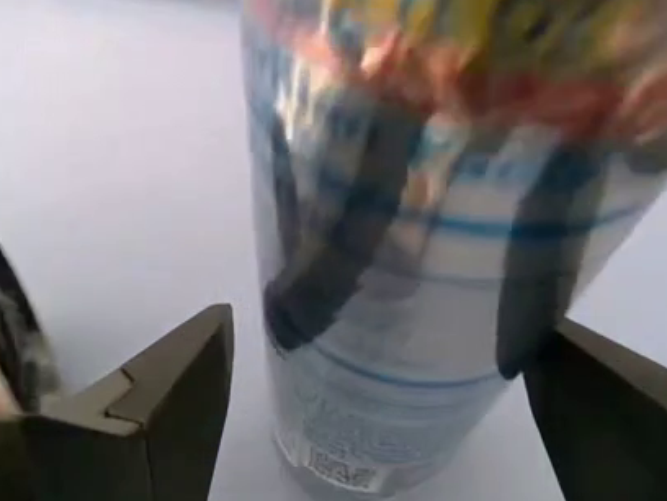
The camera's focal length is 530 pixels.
further back: the spot at <520, 485> or the spot at <151, 162>: The spot at <151, 162>
distance camera to the spot at <626, 419>: 73 millimeters
the spot at <154, 144> depth estimate: 203 millimeters
lens-to-spot at <430, 303> distance: 72 millimeters
the spot at <165, 298> distance from viewpoint: 163 millimeters
the spot at <154, 144> ↔ the spot at <430, 303> distance: 162 millimeters
depth of the spot at <641, 308>: 175 millimeters
